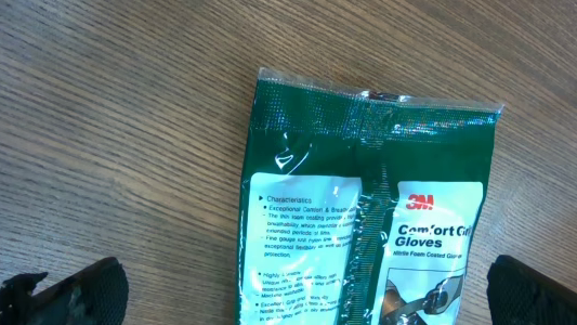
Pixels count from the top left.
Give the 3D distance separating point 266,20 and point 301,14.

roughly 0.6 inches

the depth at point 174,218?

roughly 6.4 inches

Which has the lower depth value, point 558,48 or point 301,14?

point 301,14

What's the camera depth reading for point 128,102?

roughly 5.8 inches

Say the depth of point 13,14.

roughly 5.3 inches

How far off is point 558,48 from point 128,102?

roughly 9.0 inches

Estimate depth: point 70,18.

roughly 5.4 inches

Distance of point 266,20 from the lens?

roughly 6.0 inches

